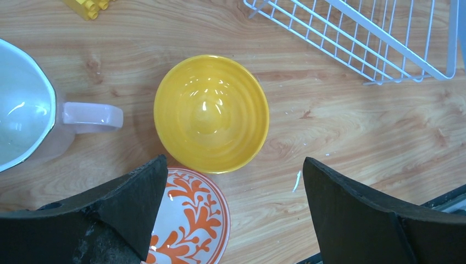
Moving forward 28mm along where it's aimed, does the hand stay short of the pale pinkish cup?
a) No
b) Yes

b

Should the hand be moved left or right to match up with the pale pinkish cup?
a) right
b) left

b

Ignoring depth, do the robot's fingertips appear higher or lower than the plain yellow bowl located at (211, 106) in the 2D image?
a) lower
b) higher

a

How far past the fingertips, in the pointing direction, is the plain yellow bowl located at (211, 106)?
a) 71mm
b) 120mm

b

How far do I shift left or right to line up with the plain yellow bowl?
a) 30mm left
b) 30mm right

a

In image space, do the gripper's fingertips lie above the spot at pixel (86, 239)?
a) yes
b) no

a

